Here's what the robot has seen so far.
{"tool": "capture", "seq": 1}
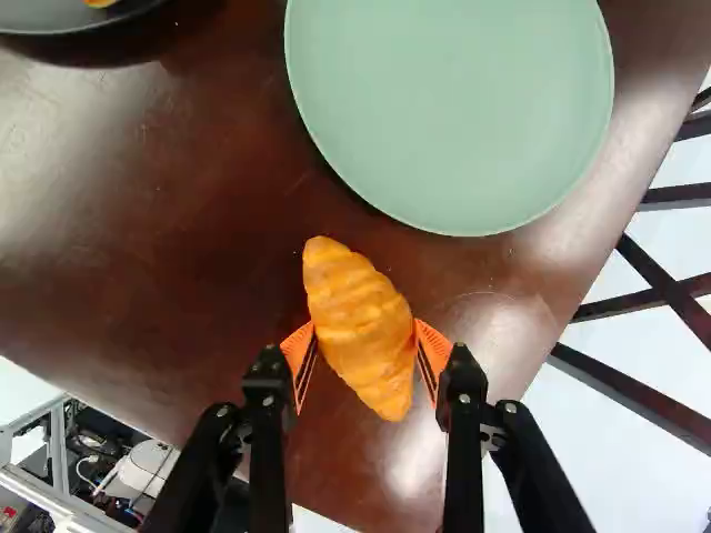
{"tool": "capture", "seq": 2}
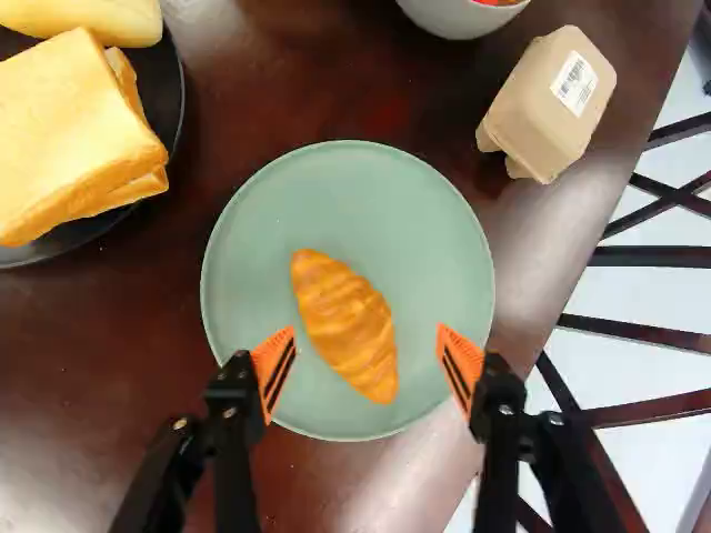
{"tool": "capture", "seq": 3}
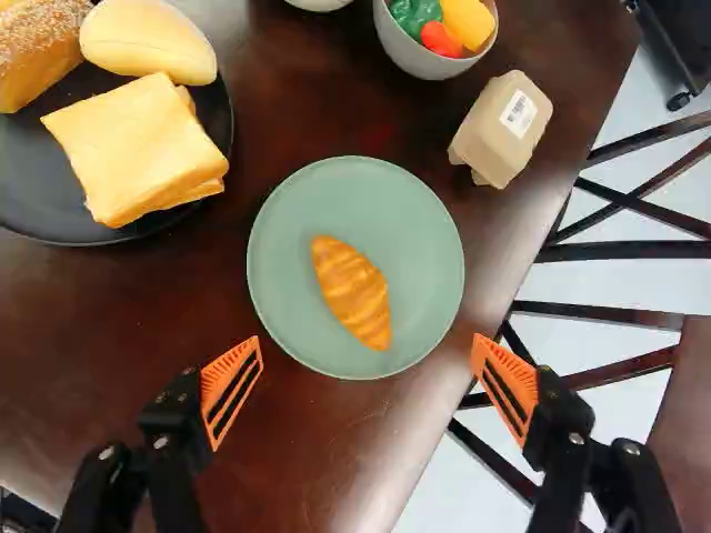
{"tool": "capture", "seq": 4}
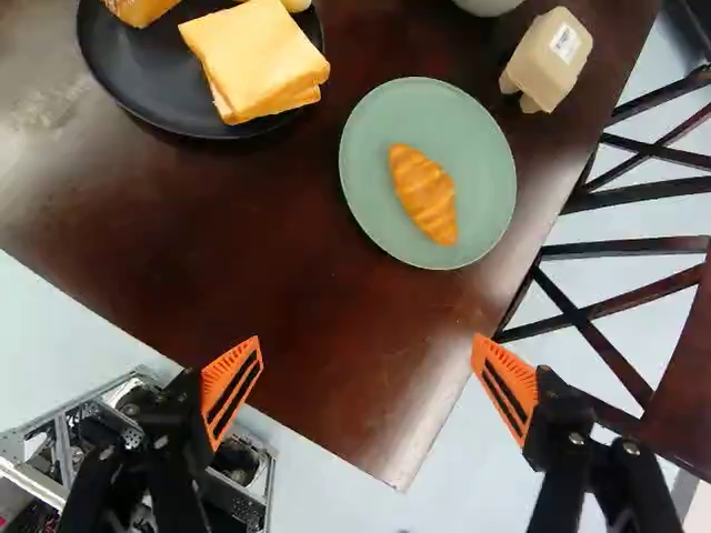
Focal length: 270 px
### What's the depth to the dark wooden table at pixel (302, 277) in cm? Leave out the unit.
31.1

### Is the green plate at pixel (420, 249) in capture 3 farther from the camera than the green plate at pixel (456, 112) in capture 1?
yes

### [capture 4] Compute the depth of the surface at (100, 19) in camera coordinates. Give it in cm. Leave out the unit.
25.9

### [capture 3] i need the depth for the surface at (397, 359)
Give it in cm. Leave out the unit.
30.7

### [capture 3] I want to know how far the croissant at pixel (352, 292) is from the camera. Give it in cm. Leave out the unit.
26.9

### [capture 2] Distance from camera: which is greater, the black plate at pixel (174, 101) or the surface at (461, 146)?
surface at (461, 146)

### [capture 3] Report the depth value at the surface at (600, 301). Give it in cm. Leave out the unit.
147.0

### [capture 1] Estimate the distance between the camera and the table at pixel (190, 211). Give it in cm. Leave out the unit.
18.5

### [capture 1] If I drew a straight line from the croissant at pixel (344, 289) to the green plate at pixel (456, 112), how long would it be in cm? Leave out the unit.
16.1

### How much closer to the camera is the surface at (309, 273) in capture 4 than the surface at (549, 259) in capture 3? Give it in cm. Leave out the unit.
36.2

